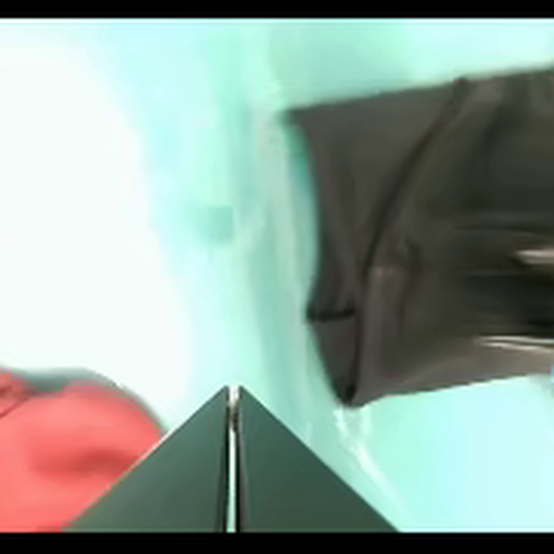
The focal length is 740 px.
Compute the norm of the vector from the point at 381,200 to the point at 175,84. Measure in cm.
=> 11.3
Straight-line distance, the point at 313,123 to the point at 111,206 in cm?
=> 10.3
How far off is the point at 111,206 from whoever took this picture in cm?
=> 34.5
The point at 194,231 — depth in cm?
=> 35.2
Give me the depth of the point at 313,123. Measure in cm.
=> 35.0
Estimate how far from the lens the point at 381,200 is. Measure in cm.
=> 36.2
